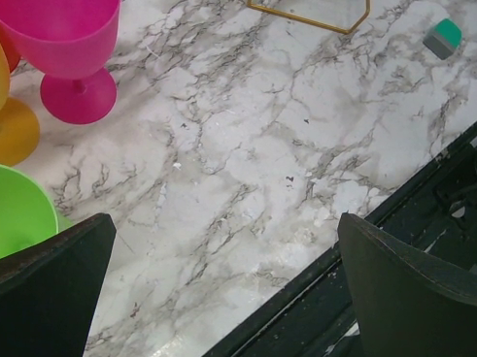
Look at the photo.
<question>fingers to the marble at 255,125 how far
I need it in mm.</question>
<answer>316 mm</answer>
